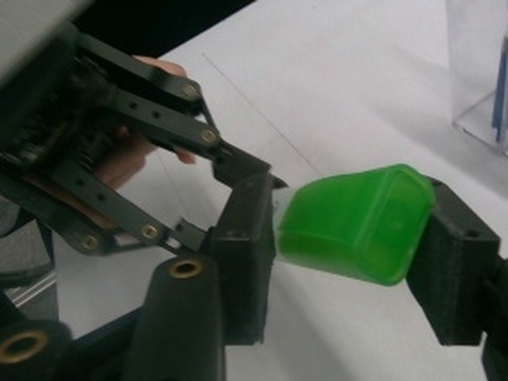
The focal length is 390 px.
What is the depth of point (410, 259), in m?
0.083
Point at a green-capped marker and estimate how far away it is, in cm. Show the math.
Position in the image: (353, 218)
Endpoints: (339, 272), (362, 173)
Apparent size = sqrt((362 - 339)^2 + (272 - 173)^2) = 102 px
Actual size ≈ 2.3 cm
Depth = focal length * actual size / apparent size = 390 * 2.3 / 102 = 8.8 cm
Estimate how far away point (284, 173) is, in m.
0.279
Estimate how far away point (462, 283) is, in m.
0.075
